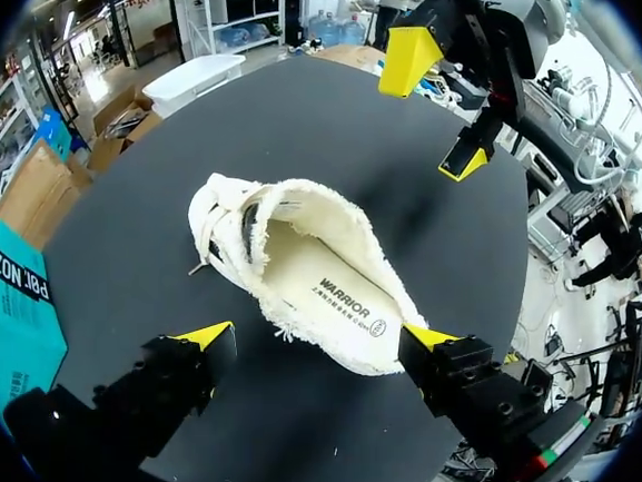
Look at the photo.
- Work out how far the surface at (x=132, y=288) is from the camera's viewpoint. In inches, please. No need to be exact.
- 8 in
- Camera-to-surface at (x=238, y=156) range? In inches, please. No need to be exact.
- 12 in
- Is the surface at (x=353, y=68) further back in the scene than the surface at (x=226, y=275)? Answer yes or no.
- yes
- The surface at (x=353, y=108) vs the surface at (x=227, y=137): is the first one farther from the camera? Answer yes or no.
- yes
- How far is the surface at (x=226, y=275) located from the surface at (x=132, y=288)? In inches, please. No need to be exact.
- 5 in
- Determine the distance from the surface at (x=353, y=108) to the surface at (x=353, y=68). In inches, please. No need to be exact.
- 9 in
